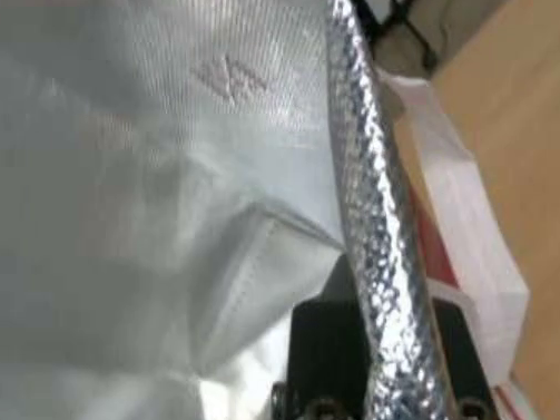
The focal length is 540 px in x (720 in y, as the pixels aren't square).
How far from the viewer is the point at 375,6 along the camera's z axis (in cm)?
264.4

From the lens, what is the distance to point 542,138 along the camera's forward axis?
48.0cm

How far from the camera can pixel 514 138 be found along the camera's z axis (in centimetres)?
51.0

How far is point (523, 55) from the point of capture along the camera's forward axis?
1.867 feet

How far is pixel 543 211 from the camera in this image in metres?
0.434

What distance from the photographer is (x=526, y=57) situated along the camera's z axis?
564 millimetres
